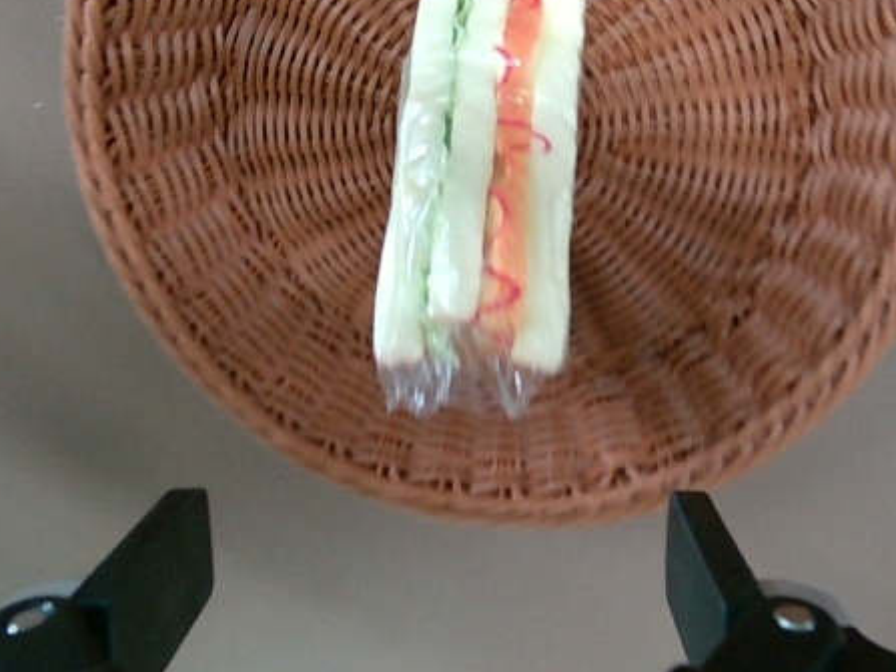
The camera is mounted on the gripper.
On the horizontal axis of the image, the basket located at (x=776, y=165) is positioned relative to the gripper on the right.
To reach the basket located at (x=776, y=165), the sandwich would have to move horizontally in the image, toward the right.
